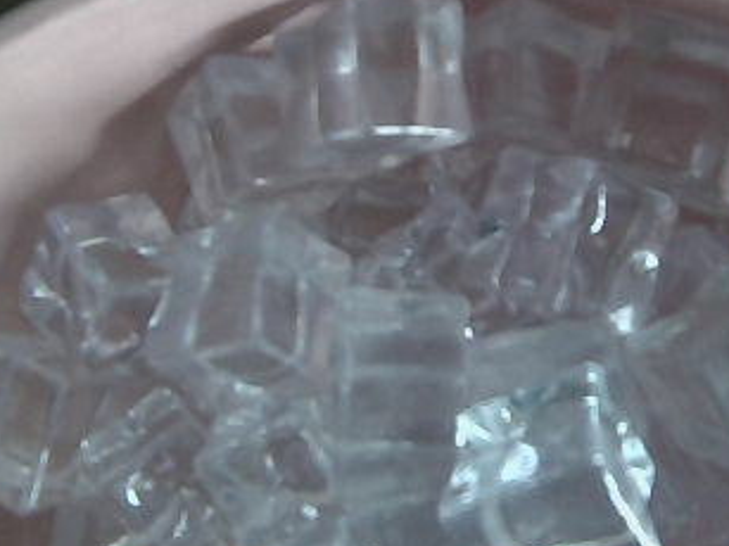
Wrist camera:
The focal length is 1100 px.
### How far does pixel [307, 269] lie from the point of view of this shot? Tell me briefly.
Looks like 17 centimeters.

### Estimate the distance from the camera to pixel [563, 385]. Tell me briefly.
15 centimeters or so.

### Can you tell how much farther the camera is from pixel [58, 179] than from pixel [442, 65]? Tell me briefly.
by 2 centimeters

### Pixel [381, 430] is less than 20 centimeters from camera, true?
yes

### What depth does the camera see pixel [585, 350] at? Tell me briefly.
About 16 centimeters.

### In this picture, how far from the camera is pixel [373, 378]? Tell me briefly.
Around 16 centimeters.

